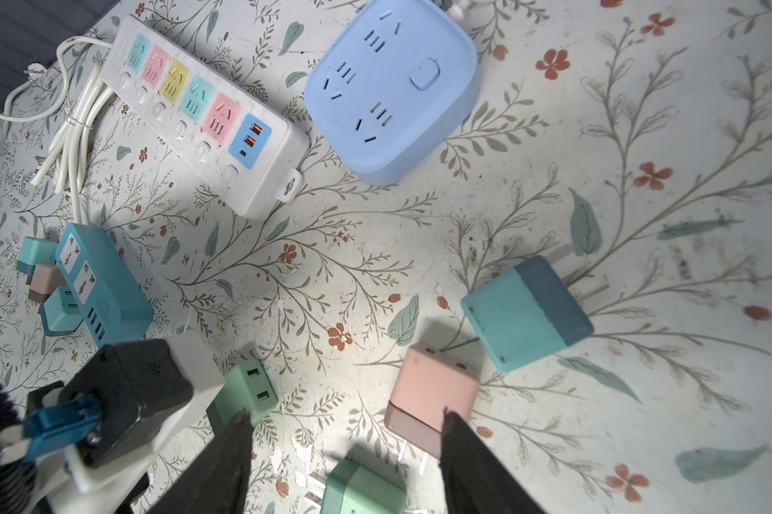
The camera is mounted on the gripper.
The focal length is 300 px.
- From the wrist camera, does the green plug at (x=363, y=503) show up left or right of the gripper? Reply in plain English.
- The side of the gripper that the green plug at (x=363, y=503) is on is the right.
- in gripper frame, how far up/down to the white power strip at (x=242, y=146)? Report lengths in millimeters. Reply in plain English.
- The up/down offset of the white power strip at (x=242, y=146) from the tool axis, in the gripper's frame, is 55 millimeters up.
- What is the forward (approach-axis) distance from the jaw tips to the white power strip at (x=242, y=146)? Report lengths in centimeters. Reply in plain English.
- Projected onto the approach axis, the distance from the fingertips to the white power strip at (x=242, y=146) comes to 18.8 centimeters.
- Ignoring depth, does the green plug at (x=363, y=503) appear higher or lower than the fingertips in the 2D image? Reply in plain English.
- In the 2D image, the green plug at (x=363, y=503) appears lower than the fingertips.
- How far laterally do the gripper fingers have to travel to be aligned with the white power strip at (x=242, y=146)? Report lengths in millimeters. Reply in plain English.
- The side-to-side move that centers the gripper on the white power strip at (x=242, y=146) is 79 millimeters to the left.
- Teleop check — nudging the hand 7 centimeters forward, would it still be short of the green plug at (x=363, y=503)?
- nope
